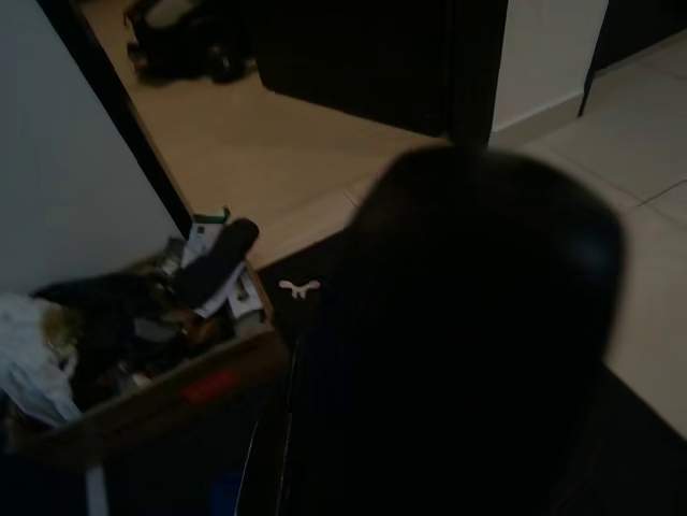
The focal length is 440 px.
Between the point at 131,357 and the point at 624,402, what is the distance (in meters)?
0.831

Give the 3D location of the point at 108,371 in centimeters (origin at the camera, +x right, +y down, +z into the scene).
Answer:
(-41.1, 21.6, 76.6)

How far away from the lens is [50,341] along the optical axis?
0.691 metres

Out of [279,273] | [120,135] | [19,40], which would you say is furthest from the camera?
[279,273]

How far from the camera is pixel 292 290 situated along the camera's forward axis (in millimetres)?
995

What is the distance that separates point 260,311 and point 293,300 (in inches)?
7.13

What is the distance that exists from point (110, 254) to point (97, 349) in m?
0.197

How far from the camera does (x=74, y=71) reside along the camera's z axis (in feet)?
2.003

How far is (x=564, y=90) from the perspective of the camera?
1254mm

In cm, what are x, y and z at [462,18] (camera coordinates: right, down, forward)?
(28.5, -54.9, 105.1)

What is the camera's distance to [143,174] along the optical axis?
76.2cm

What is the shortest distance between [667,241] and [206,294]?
1.023m

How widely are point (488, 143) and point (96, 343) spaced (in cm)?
106.0

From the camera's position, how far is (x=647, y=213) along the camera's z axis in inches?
42.09

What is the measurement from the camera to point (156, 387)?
68.0cm

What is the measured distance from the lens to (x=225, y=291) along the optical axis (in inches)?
31.81

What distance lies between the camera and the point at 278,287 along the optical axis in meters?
1.004

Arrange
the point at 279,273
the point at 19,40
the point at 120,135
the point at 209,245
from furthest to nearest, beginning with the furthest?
the point at 279,273 → the point at 209,245 → the point at 120,135 → the point at 19,40

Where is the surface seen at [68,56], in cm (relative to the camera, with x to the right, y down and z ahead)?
(-37.4, -26.0, 59.6)

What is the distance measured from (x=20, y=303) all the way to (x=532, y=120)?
1.290 metres

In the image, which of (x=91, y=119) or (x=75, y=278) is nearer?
(x=91, y=119)
